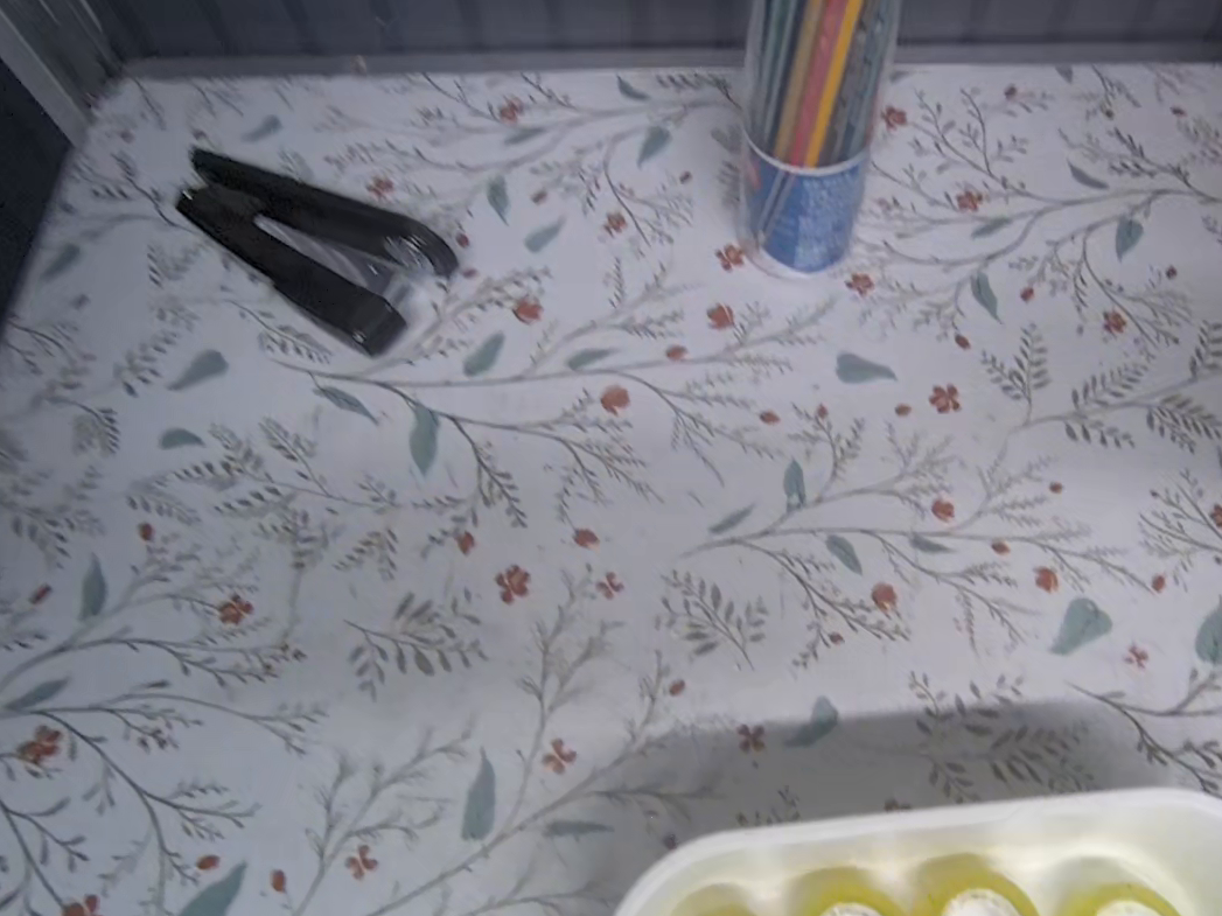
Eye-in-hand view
What is the distance between the camera and the black stapler near (337, 250)?
Its depth is about 420 millimetres.
In the real world, how wide is the black stapler near (337, 250)?
About 56 millimetres across.
